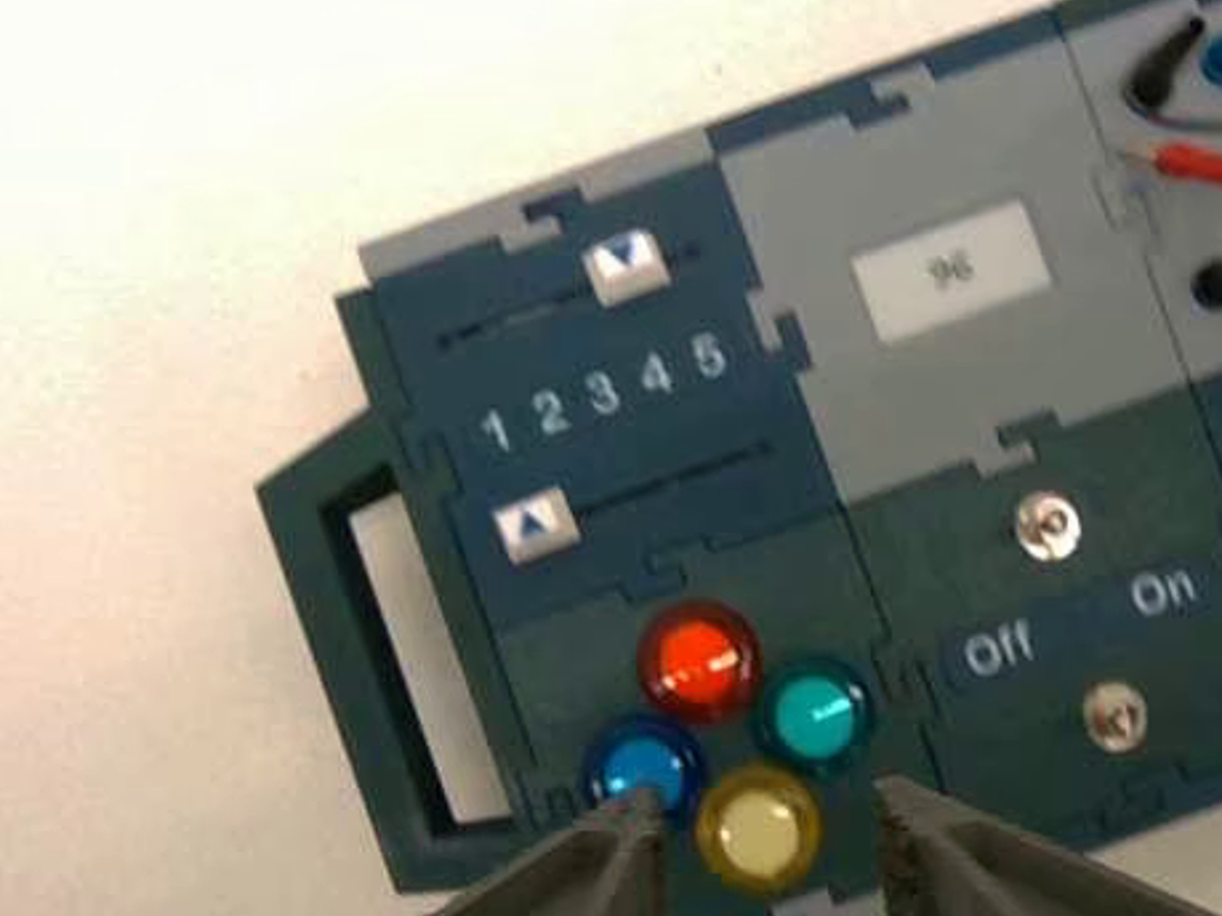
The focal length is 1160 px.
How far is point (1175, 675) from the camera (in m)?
0.308
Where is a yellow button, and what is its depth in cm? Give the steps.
Pixel: (760, 829)
Edges: (716, 785), (806, 875)
Apparent size = sqrt((806 - 716)^2 + (875 - 785)^2) = 127 px
Real size ≈ 3.4 cm
Depth = focal length * real size / apparent size = 1160 * 3.4 / 127 = 31.1 cm
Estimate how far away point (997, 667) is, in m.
0.308
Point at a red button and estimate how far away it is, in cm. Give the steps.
Pixel: (696, 651)
Edges: (639, 652), (758, 669)
Apparent size = sqrt((758 - 639)^2 + (669 - 652)^2) = 120 px
Real size ≈ 3.1 cm
Depth = focal length * real size / apparent size = 1160 * 3.1 / 120 = 30.0 cm
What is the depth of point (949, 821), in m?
0.120
